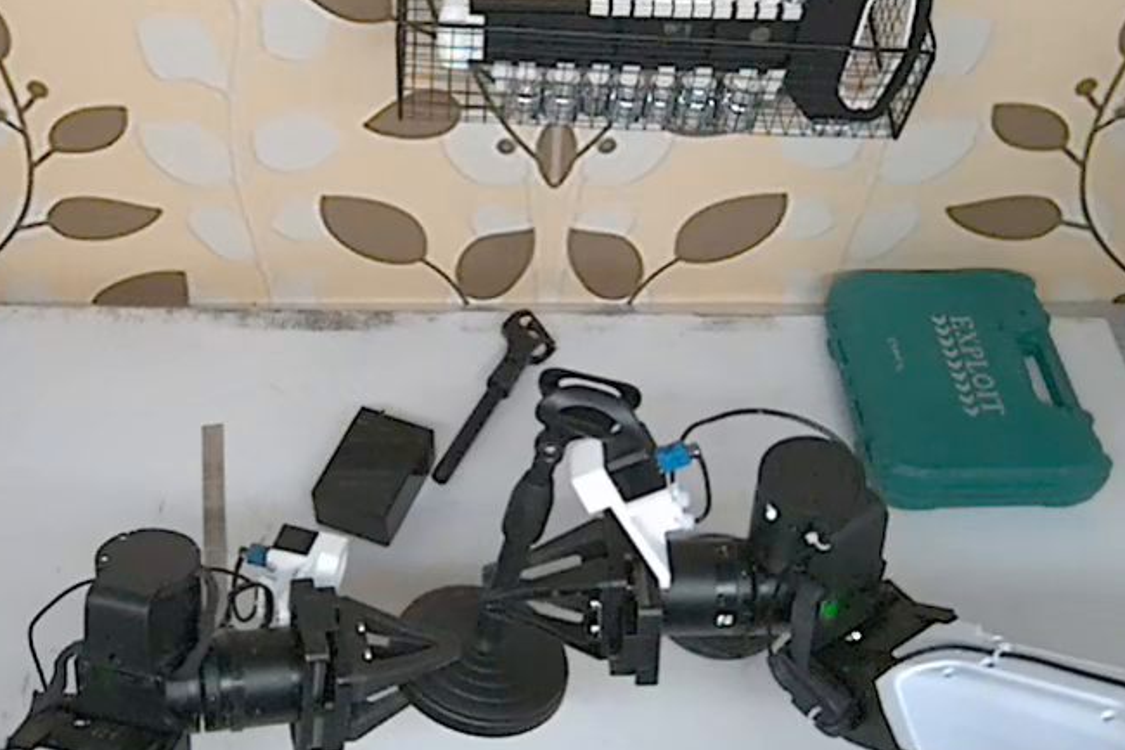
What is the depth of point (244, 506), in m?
1.081
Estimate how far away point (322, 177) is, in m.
1.154
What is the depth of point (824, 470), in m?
0.684
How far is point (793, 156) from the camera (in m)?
1.136
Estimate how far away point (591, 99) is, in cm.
89.8
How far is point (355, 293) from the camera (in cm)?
124.8
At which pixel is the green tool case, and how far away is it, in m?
(959, 376), 1.107 m
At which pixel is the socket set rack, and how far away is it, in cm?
(848, 37), 85.4 cm
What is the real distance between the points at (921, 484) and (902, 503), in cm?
3.1
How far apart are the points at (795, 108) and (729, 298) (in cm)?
36.8
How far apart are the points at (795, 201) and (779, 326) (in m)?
0.124
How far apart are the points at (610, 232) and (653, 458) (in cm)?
54.8
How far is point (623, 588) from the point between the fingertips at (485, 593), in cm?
8.7
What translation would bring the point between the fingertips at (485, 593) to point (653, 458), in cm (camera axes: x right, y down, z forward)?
9.1, -8.2, -6.8
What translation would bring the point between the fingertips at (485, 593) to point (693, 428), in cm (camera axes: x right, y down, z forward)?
11.2, -9.8, -7.1
